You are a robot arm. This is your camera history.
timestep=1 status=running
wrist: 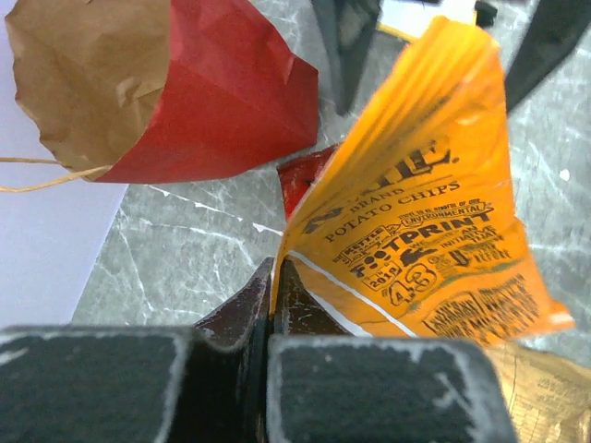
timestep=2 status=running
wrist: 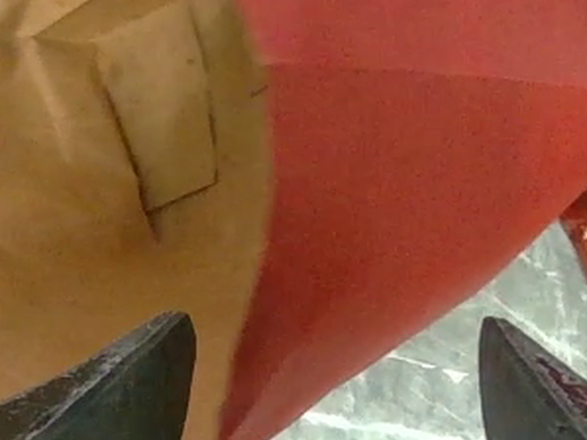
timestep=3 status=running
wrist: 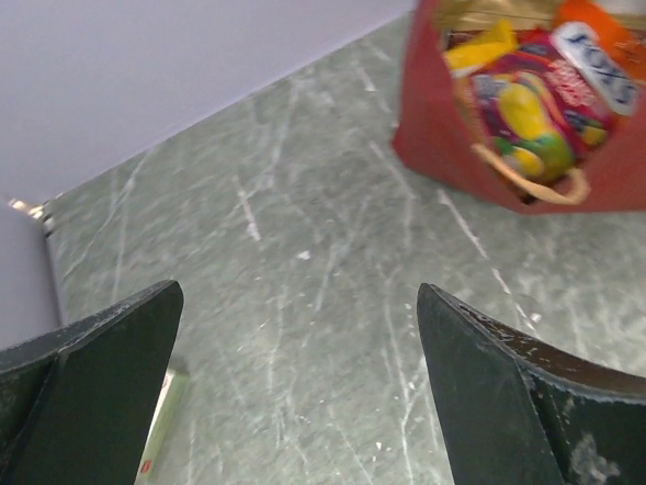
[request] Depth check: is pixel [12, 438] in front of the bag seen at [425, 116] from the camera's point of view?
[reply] yes
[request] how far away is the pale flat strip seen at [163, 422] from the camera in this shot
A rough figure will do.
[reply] About 47 centimetres from the camera.
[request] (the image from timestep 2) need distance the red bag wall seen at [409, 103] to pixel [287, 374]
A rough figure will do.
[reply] roughly 6 centimetres
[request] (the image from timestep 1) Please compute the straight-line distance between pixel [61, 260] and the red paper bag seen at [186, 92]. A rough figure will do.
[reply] ~43 centimetres
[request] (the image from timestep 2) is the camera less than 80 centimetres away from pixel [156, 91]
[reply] yes
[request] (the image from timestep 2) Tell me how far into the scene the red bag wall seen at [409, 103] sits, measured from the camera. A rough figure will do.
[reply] Its depth is about 15 centimetres.
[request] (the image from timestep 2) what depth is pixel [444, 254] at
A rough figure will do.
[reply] Roughly 17 centimetres from the viewpoint.
